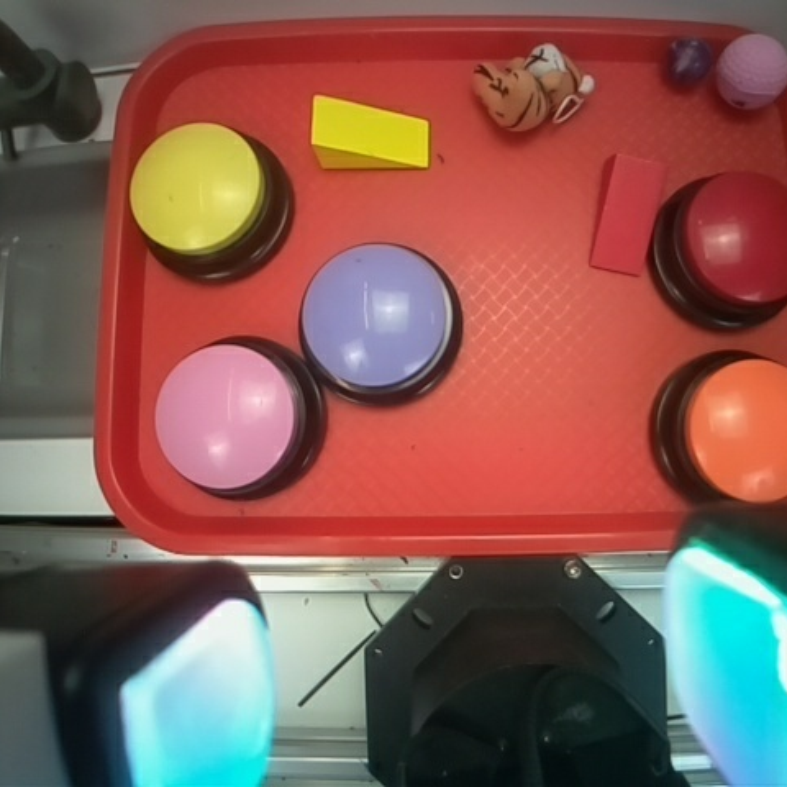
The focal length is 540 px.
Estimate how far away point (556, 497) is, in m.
0.290
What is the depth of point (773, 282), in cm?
27.3
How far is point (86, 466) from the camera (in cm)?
29.5
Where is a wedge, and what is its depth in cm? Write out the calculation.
Position in the image: (371, 133)
Edges: (312, 132), (428, 132)
Apparent size = 428 - 312 = 116 px
True size ≈ 6.3 cm
Depth = focal length · true size / apparent size = 540 · 6.3 / 116 = 29.3 cm
